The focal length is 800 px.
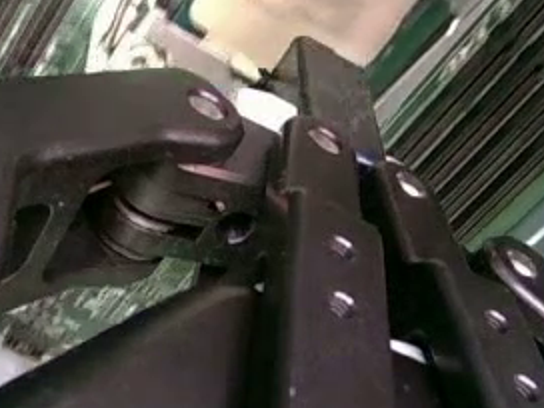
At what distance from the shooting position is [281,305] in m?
0.079

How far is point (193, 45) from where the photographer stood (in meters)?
0.184

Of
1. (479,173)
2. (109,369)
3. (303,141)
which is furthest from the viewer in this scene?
(479,173)

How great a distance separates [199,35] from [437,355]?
111 mm

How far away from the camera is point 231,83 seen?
0.624 feet

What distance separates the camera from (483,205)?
8.63 inches

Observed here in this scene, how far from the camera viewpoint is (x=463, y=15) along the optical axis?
0.187 m

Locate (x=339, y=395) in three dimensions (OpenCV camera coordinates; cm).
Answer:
(0.6, 1.7, 7.1)

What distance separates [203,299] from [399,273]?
0.108 ft

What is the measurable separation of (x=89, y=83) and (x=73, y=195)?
1.6 centimetres

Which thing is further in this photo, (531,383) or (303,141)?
(303,141)

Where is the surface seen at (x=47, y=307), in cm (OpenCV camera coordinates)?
(-6.8, 3.1, 24.1)

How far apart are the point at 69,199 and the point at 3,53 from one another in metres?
0.104

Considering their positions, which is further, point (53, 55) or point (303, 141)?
point (53, 55)

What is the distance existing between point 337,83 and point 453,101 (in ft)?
0.198

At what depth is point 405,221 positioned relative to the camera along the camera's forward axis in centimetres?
11.5

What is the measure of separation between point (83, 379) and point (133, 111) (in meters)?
0.044

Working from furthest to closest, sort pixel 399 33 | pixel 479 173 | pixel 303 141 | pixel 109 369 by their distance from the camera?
pixel 479 173 → pixel 399 33 → pixel 303 141 → pixel 109 369

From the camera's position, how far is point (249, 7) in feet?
0.583

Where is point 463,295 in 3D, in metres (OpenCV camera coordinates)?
(0.023, 0.011, 0.098)

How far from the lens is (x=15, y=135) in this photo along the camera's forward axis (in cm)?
8.5

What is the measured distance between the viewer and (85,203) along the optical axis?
0.110m
